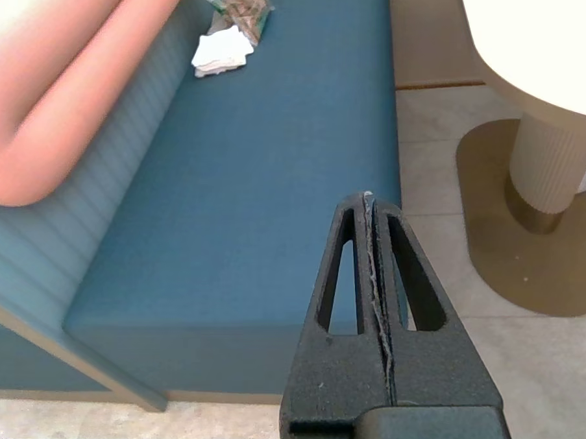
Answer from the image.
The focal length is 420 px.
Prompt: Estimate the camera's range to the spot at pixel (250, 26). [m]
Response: 1.074 m.

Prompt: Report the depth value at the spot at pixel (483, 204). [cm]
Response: 119.4 cm.

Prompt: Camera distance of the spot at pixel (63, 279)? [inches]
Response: 25.6 in.

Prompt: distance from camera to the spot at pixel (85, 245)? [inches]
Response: 27.5 in.

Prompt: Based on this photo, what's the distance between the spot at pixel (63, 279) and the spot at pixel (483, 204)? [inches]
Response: 41.4 in.

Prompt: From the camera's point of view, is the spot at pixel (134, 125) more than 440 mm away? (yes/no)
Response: Yes.

